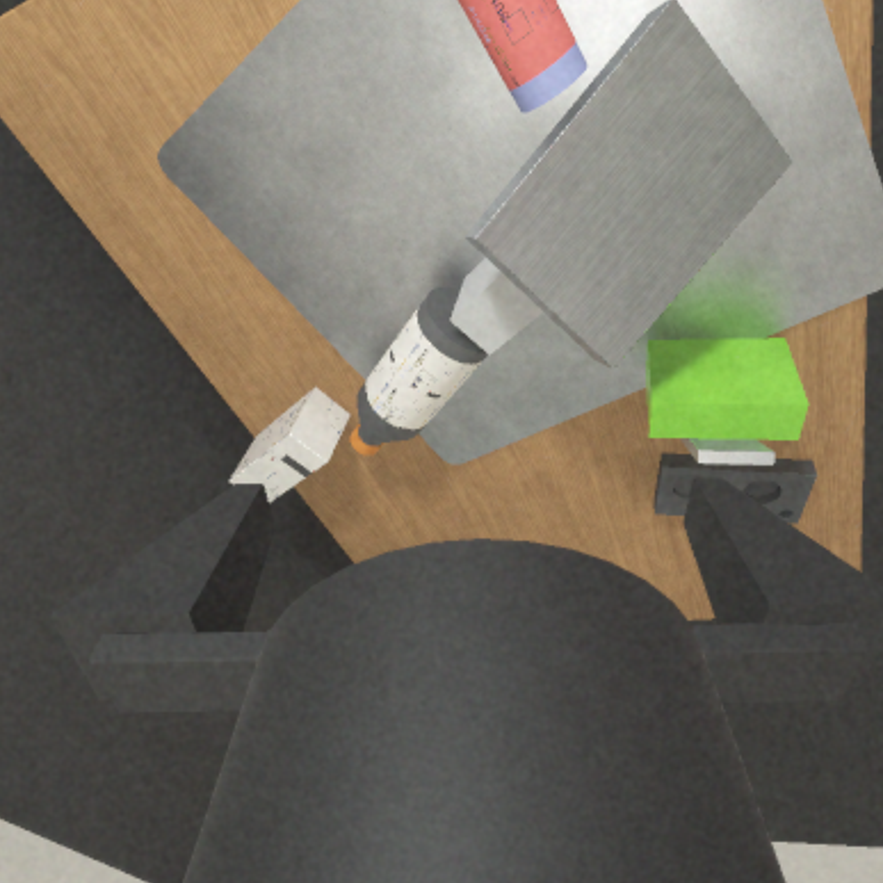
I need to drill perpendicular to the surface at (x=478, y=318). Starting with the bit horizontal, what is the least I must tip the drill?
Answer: 89°
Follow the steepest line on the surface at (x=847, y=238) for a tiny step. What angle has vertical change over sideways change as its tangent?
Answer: 0°
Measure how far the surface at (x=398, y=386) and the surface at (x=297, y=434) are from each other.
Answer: 123 millimeters
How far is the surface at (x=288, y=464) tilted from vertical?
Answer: 90°
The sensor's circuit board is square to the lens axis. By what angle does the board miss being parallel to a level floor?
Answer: 45°
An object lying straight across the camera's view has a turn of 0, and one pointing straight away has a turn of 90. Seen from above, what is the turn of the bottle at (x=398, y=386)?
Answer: 59°
